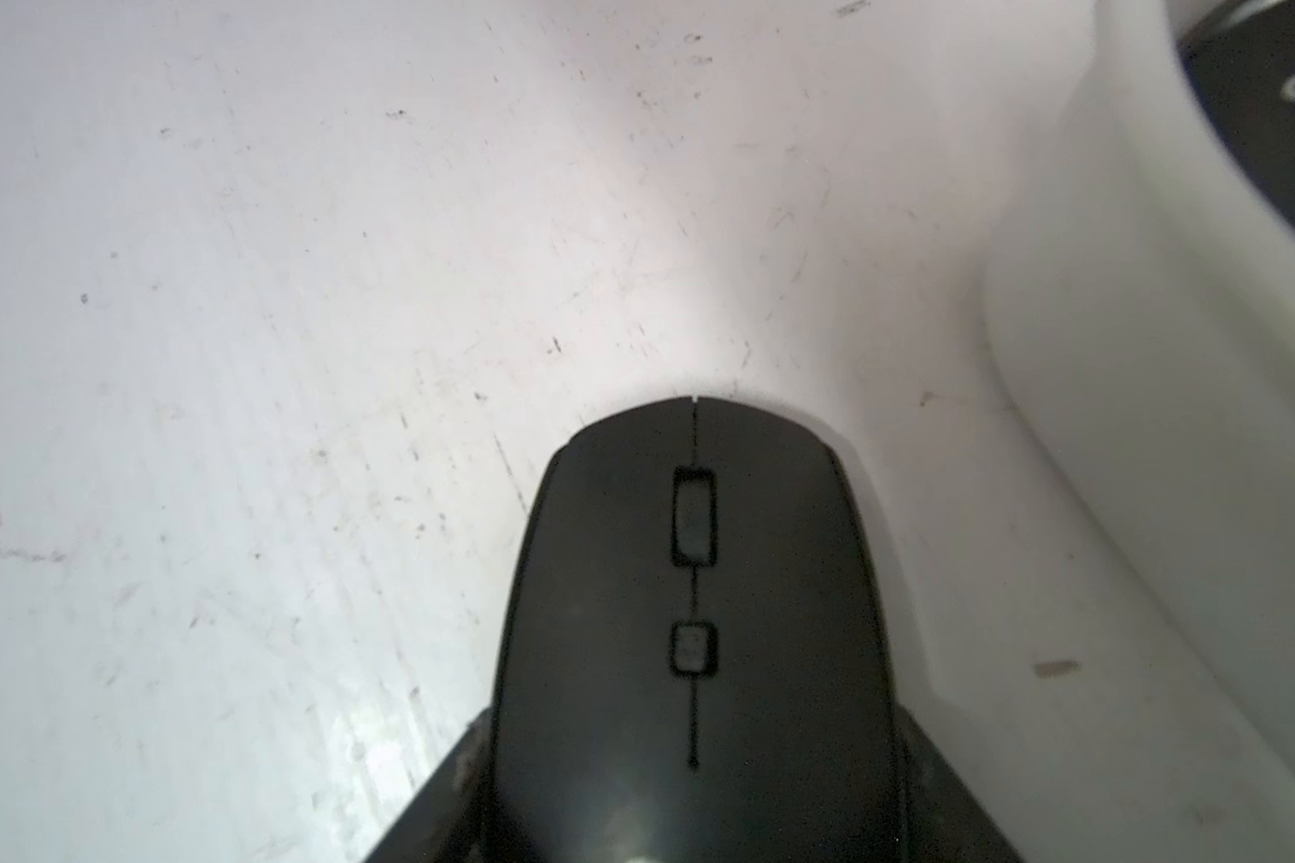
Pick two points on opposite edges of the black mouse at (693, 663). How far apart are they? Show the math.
Physical span ≈ 5.5 cm
Endpoints: (499, 663), (888, 663)
Span in the image = 888 − 499 = 389 px
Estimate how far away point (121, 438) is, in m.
0.12
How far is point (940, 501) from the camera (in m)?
0.11
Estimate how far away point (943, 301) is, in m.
0.13
